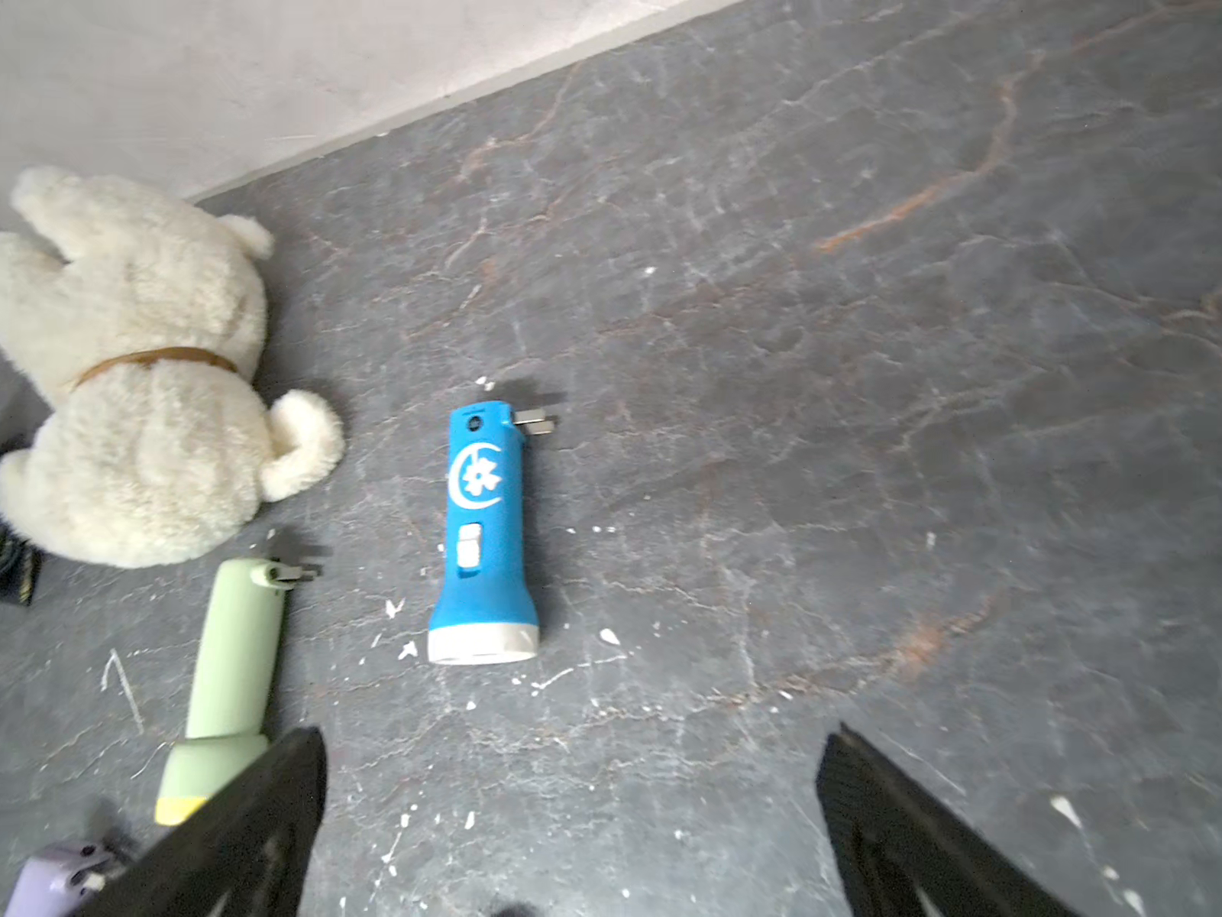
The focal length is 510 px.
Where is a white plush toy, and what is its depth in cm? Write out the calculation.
Position in the image: (130, 322)
Edges: (112, 177), (186, 558)
Size in pixels = sqrt((186 - 112)^2 + (558 - 177)^2) = 388 px
Actual size ≈ 22.8 cm
Distance from the camera = focal length * actual size / size in pixels = 510 * 22.8 / 388 = 30.0 cm
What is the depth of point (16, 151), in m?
0.48
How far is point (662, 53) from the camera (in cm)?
30.8
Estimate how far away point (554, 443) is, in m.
0.27
